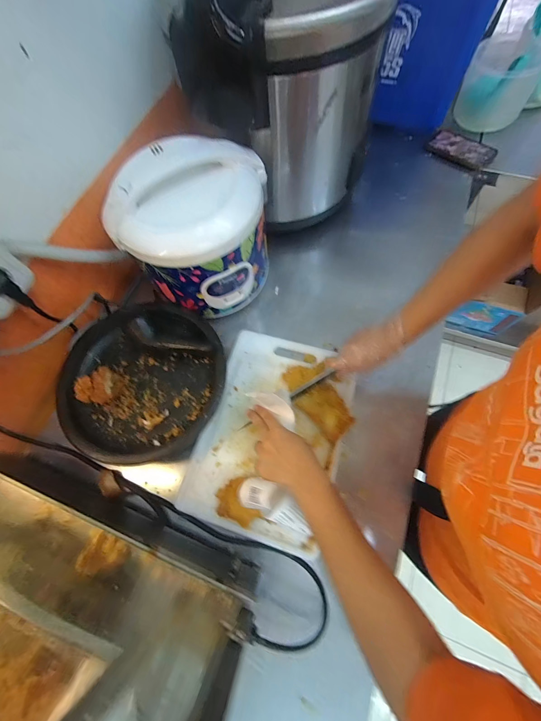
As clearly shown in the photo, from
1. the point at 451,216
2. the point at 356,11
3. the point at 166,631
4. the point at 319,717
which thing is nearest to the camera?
the point at 166,631

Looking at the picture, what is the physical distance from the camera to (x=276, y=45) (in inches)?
14.74

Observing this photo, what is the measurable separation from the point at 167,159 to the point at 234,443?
0.48m

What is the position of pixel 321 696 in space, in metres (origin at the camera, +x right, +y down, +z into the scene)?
(0.269, 1.780, 1.513)

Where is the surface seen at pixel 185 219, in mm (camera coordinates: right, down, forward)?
(-130, -215, 436)

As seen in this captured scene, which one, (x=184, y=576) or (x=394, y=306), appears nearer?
(x=184, y=576)

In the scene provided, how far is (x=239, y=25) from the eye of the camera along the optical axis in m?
0.34

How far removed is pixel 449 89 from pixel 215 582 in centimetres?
117.4

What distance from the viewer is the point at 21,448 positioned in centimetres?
49.4

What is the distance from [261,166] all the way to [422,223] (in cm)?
42.2

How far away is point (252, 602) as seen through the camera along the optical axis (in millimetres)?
331

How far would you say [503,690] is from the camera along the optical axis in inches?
7.52

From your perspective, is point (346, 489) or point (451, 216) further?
point (451, 216)

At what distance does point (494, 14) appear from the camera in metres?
0.62

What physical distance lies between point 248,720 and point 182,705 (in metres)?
1.72

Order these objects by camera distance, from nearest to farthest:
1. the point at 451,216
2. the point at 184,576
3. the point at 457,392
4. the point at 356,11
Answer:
1. the point at 184,576
2. the point at 356,11
3. the point at 451,216
4. the point at 457,392

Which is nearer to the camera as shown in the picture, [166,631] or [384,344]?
[166,631]

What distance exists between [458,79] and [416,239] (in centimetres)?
45.3

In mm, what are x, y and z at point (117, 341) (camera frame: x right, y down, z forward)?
(-295, -37, 551)

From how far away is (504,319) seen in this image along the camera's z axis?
1.16 metres

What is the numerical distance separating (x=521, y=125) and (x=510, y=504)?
39.70 inches

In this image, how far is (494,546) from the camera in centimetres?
19.6

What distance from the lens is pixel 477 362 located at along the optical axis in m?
1.34
